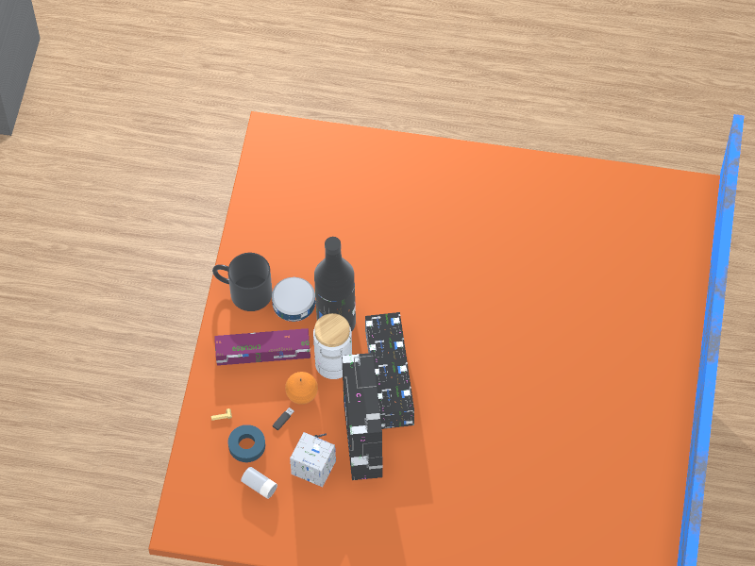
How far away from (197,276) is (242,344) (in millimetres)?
1217

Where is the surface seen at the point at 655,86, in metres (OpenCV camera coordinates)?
(0.715, -0.506, 5.848)

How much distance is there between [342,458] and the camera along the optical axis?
4.305 meters

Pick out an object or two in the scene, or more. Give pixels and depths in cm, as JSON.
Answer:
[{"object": "can", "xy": [293, 299], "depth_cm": 443.6}, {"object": "box", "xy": [312, 459], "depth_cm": 422.5}]

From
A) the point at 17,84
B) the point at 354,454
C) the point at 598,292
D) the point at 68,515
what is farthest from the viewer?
the point at 17,84

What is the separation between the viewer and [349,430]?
4.120 meters

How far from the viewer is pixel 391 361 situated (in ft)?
14.211

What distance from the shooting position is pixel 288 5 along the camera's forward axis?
5.983m

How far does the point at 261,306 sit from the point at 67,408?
110.3 centimetres

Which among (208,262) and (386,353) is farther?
(208,262)

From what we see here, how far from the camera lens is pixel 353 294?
4330 millimetres

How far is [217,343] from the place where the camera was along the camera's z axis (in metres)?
4.383

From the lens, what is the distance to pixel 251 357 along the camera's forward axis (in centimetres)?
438.6

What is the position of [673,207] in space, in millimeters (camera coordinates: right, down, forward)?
(595, -153, 4576)

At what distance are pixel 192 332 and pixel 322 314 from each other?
1.186 meters

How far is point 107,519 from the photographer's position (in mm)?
5261

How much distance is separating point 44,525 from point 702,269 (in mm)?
1704

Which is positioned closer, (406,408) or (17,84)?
(406,408)
